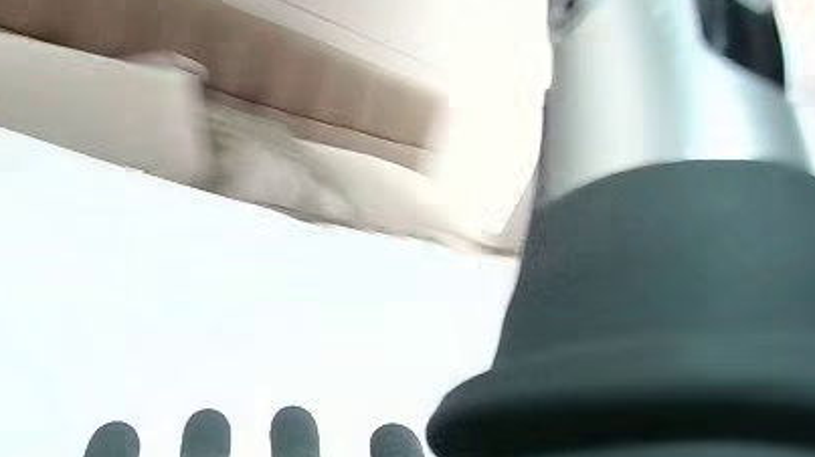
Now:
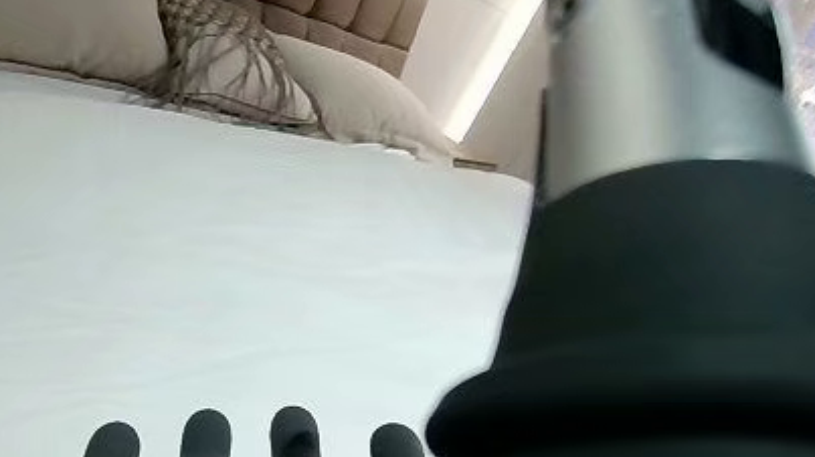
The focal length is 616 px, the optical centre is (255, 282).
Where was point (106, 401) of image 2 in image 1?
out of view
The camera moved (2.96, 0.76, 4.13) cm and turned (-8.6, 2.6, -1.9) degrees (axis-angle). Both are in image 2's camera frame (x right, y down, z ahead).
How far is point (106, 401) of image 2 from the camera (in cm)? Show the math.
In image 1: out of view, so can't triangulate
Depth by eye ≈ 32.6 cm
